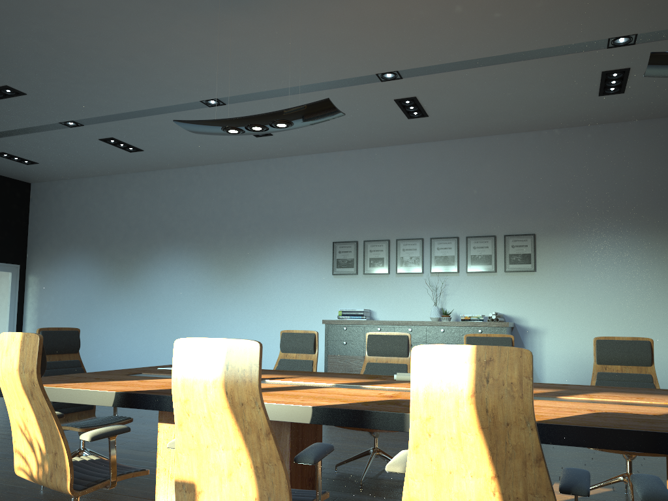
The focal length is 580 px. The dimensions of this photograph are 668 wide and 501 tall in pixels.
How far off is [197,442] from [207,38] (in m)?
4.03

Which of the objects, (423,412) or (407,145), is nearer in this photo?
(423,412)

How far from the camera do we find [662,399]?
10.4ft

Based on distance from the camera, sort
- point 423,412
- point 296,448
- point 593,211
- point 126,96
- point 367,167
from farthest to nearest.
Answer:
point 367,167
point 593,211
point 126,96
point 296,448
point 423,412

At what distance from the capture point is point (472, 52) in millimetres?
5365

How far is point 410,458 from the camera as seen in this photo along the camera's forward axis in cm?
203

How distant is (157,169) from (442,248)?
5.03 m

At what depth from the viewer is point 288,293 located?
863 cm

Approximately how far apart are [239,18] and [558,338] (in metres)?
5.19

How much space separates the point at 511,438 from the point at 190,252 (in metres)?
8.08

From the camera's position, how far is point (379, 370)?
4.85 metres

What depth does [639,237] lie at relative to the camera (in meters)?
6.94

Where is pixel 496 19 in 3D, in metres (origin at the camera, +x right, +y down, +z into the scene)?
(1.34, -2.13, 4.78)

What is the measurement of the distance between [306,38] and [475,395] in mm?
4187

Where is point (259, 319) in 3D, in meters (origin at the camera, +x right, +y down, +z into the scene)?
(-1.13, 0.64, 8.78)

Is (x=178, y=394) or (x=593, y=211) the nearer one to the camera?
(x=178, y=394)

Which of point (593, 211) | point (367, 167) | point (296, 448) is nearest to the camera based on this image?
point (296, 448)

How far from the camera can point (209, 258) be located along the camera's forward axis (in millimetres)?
9199

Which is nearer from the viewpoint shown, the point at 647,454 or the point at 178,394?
the point at 178,394

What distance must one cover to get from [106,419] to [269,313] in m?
4.38

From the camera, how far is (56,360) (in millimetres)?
4512

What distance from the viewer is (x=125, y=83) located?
6.18 m

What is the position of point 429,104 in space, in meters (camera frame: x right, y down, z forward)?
(1.10, -1.99, 6.63)
